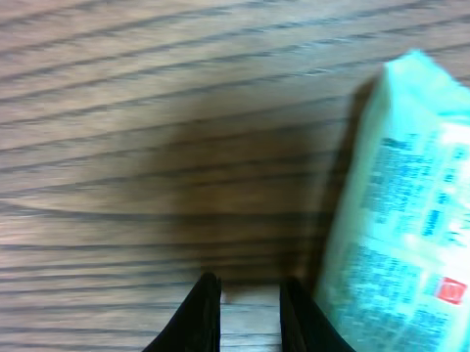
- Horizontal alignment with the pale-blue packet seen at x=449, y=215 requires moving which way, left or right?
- Right
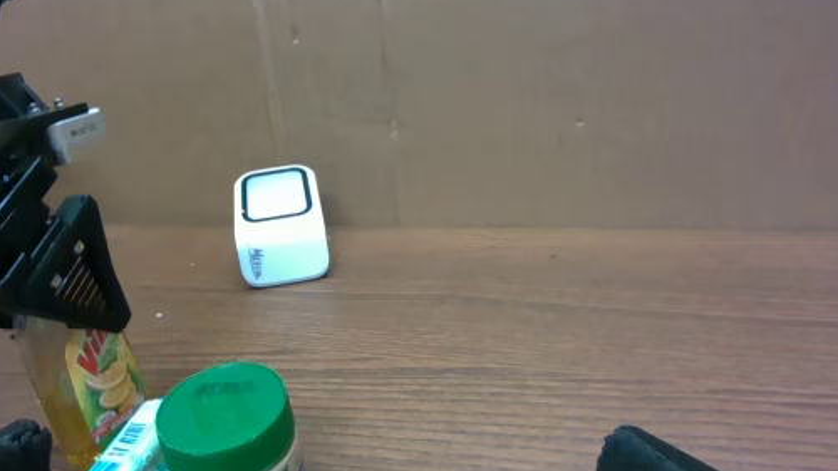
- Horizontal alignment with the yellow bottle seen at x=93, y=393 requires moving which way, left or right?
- Left
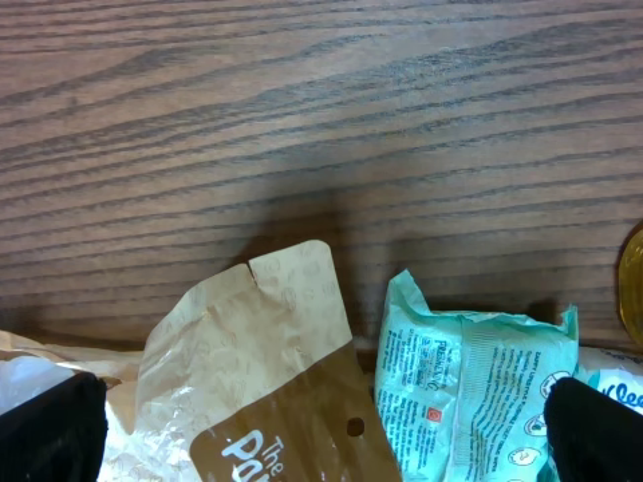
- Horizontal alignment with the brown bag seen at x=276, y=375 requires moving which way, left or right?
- Left
